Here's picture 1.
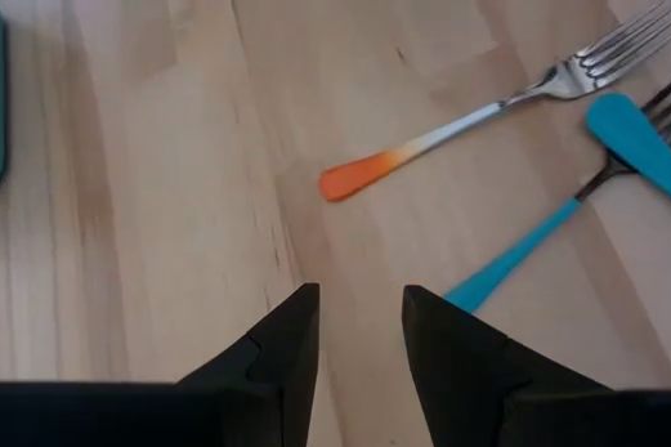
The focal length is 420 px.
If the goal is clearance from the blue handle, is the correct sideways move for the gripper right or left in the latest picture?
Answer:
Left.
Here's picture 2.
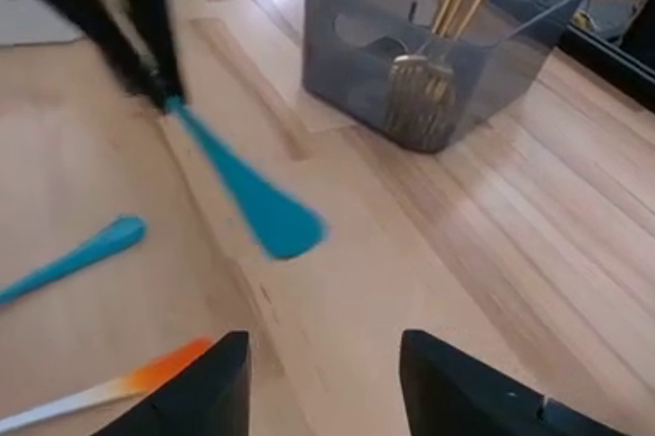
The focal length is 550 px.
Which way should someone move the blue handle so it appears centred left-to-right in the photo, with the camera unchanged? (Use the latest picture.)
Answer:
Right.
